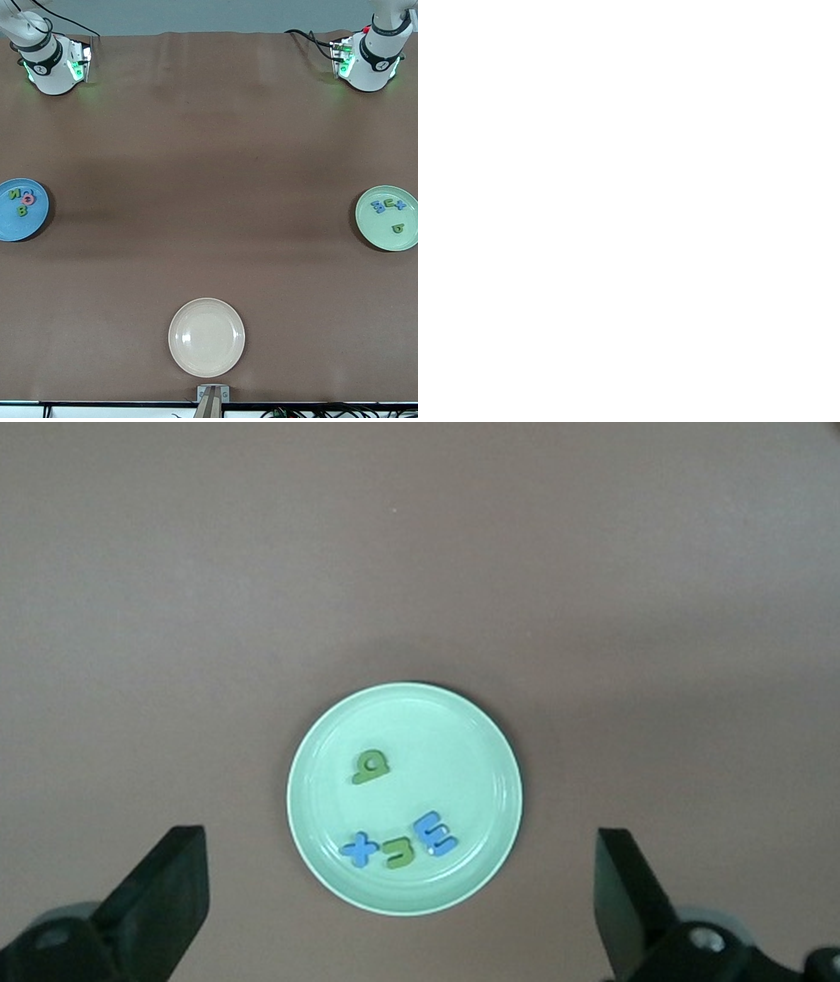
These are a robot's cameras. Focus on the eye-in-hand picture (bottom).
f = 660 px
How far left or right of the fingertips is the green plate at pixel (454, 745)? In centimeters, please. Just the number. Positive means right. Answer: 2.0
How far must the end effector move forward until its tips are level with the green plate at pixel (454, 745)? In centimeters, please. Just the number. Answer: 41.3
